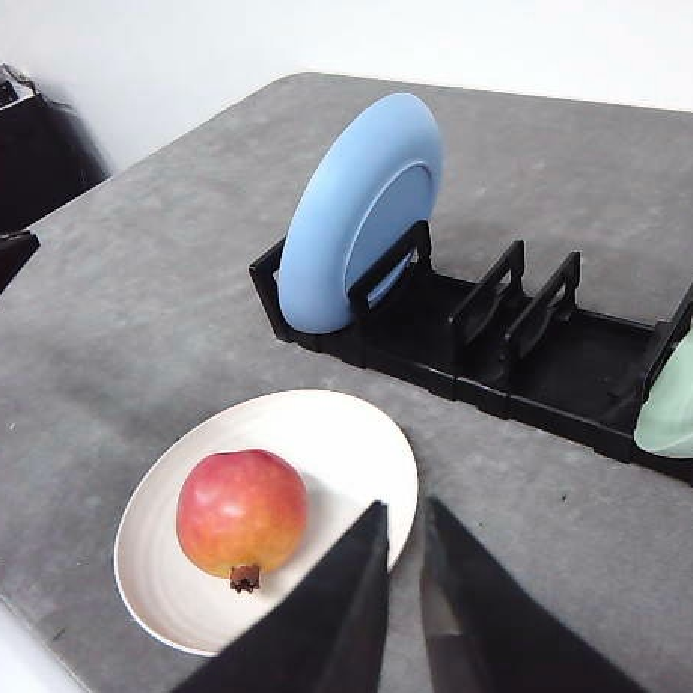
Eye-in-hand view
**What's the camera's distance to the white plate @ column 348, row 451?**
483 millimeters.

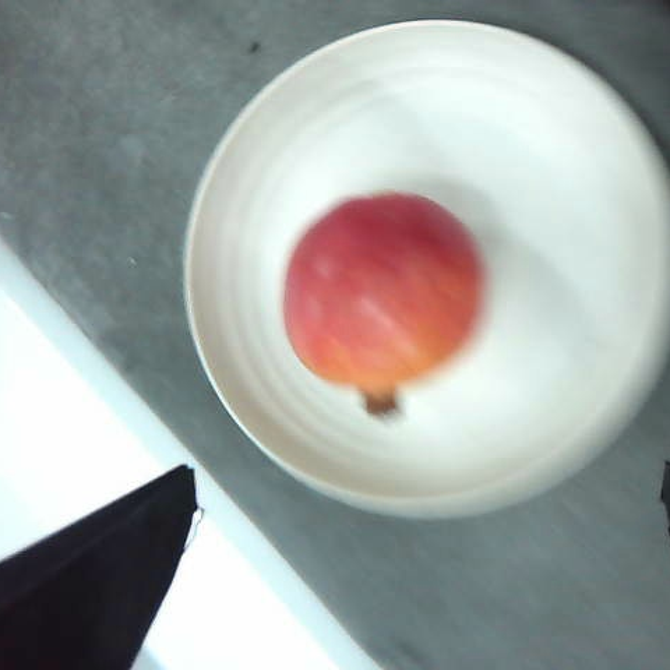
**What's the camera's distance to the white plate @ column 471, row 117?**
257 millimeters.

